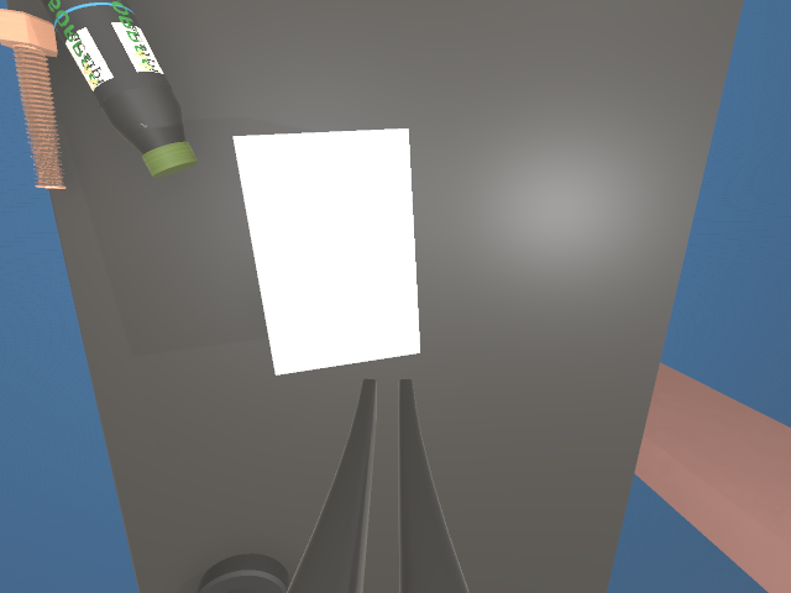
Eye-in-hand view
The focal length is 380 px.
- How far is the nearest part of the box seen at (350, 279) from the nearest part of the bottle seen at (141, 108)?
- Approx. 0.04 metres
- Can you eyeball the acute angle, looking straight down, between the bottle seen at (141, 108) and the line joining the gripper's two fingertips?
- Approx. 69°
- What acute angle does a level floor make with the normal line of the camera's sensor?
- Approx. 70°
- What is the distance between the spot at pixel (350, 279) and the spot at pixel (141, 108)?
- Approx. 0.16 metres
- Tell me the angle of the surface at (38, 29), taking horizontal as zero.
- Approx. 60°
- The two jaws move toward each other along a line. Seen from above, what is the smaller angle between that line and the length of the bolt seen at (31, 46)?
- Approx. 86°
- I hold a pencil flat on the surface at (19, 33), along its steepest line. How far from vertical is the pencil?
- Approx. 89°
